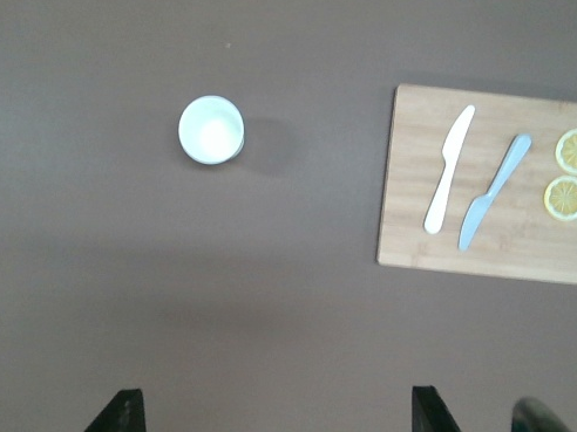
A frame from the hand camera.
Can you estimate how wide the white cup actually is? 7.7 cm
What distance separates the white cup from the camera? 57.4 cm
